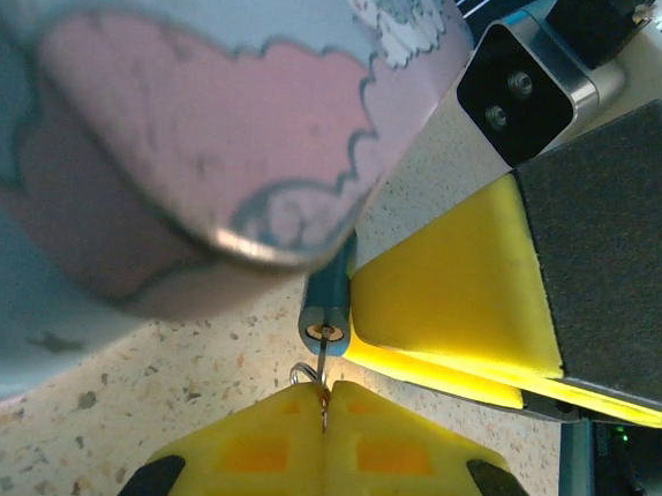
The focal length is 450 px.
- between point [509, 75] and point [539, 253] which is further from camera
Reply in plain English.
- It would be point [509, 75].
- How far does point [401, 202] lie from the point of view of this shot in centimeters? Reply in plain English.
- About 24.3 cm.
- Give the depth of point [408, 428] relative to the camera. I need it in centimeters. Reply in plain English.
- Somewhere near 7.2 cm.
- Is point [570, 79] nearer to the point the photo was taken from than point [358, 413]?
- no
- distance camera point [107, 405]
I need it in centimeters. Reply in plain English.
- Maybe 9.1 cm.
- Tell me how far it is between point [539, 253] and point [570, 79]. I need it in centimeters. Reply in plain English.
- That's roughly 8.4 cm.
